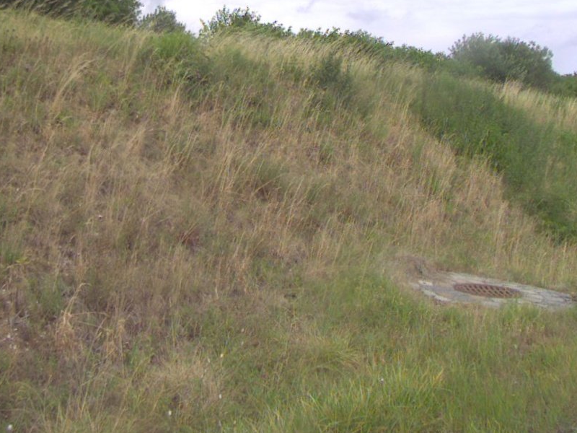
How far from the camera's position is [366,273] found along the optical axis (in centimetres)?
855

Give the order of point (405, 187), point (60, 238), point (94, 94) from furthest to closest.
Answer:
point (405, 187) > point (94, 94) > point (60, 238)

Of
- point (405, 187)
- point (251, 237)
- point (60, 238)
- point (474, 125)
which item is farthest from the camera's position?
point (474, 125)

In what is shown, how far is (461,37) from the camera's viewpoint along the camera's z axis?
59.1 m

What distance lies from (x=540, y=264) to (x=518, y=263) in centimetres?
146

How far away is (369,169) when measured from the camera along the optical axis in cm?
1229

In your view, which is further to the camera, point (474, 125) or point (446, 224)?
point (474, 125)

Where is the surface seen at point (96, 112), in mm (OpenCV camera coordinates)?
(-2519, -1308, 9107)

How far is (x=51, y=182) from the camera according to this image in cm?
744

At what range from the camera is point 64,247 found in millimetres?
6804

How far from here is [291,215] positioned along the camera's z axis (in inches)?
371

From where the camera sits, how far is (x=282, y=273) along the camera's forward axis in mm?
8251

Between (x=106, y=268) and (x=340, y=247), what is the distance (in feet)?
11.1

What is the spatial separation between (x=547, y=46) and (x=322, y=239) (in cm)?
5789

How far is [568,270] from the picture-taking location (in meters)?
11.0

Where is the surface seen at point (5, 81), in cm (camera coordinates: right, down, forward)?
(-351, -160, 843)

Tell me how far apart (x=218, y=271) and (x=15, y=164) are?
2428 millimetres

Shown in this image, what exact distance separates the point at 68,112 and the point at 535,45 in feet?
193

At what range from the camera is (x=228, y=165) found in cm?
1000

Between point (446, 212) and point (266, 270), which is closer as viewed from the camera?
point (266, 270)

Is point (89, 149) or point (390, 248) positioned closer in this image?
point (89, 149)

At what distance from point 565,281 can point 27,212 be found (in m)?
6.82

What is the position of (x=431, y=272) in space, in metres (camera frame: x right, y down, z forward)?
(1.74, 0.65, 9.30)
